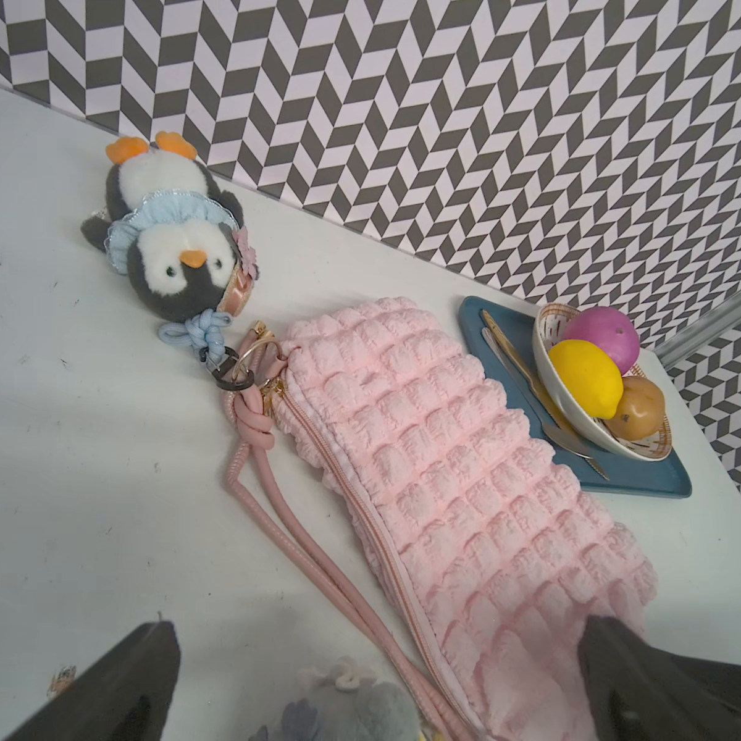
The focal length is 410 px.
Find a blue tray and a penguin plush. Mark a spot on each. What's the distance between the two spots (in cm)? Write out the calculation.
Blue tray: at (653, 480), depth ≈ 49.7 cm
Penguin plush: at (167, 230), depth ≈ 24.0 cm
Offset across the image ≈ 51.4 cm
Depth offset = 49.7 − 24.0 = 25.7 cm
Total distance = √(offset across the image² + depth offset²) = √(51.4² + 25.7²) = 57.5 cm
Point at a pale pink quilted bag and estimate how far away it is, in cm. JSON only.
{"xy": [501, 554], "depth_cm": 26.4}
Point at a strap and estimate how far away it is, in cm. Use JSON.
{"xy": [241, 405], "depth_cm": 25.8}
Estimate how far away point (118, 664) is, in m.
0.076
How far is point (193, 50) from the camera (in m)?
0.334
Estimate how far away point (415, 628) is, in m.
0.225
